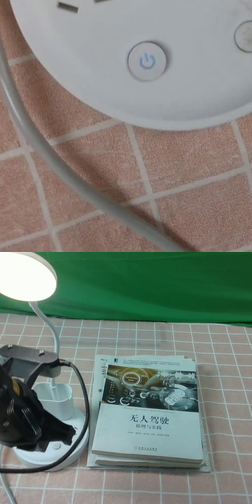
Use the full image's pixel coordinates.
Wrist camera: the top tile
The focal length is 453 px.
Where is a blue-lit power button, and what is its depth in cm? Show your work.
Position in the image: (147, 61)
Edge pixels: (147, 42), (147, 81)
Size in the image = 81 - 42 = 39 px
Actual size: about 1.5 cm
Distance = focal length * actual size / size in the image = 453 * 1.5 / 39 = 17.4 cm
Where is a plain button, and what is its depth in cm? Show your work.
Position in the image: (251, 37)
Edge pixels: (250, 20), (250, 52)
Size in the image = 52 - 20 = 32 px
Actual size: about 1.3 cm
Distance = focal length * actual size / size in the image = 453 * 1.3 / 32 = 18.4 cm
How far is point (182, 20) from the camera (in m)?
0.180
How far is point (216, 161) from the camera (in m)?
0.218
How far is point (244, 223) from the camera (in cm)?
22.3
